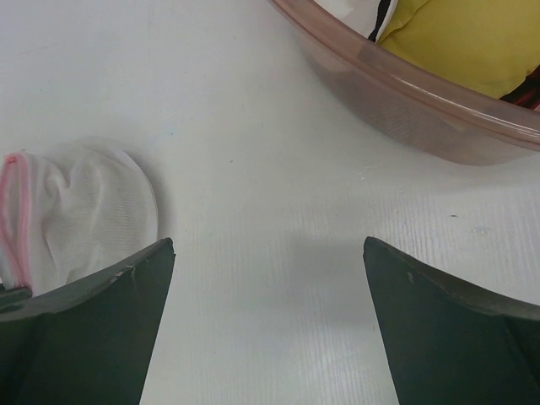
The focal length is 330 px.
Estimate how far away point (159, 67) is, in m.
0.36
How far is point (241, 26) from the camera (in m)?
0.34
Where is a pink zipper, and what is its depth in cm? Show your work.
Position in the image: (15, 252)
Opposite edges: (14, 153), (15, 279)
Span in the image = sqrt((15 - 14)^2 + (279 - 153)^2) = 126 px
Actual span ≈ 10.7 cm
Distance = focal length * actual span / span in the image = 330 * 10.7 / 126 = 28.0 cm
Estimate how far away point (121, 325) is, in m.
0.10
